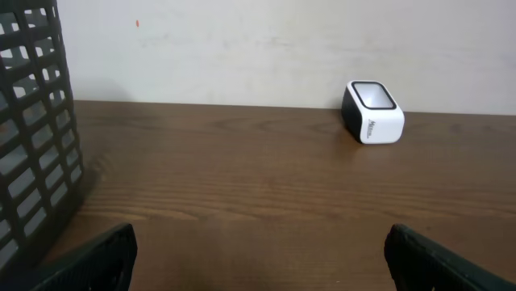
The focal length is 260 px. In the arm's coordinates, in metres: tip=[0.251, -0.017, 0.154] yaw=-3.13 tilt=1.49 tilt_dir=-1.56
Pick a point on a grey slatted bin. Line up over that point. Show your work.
Grey slatted bin: pixel (42, 169)
Where the gripper would land: below the image
Error right in the image ≈ -0.187 m
Error up in the image ≈ 0.120 m
Image right, in the arm's axes = (cos(yaw), sin(yaw)) = (cos(-3.13), sin(-3.13)) = (-1.000, -0.012)
Image up, in the arm's axes = (-sin(yaw), cos(yaw)) = (0.012, -1.000)
Move = error right × image right + error up × image up = -0.187 × (-1.000, -0.012) + 0.120 × (0.012, -1.000) = (0.188, -0.118) m
Target = tip + move = (0.251, -0.017) + (0.188, -0.118) = (0.439, -0.135) m
Distance to move = √(0.188² + (-0.118)²) = 0.222 m
Already lined up (within 0.02 m)? 0.222 ≥ 0.02, so no
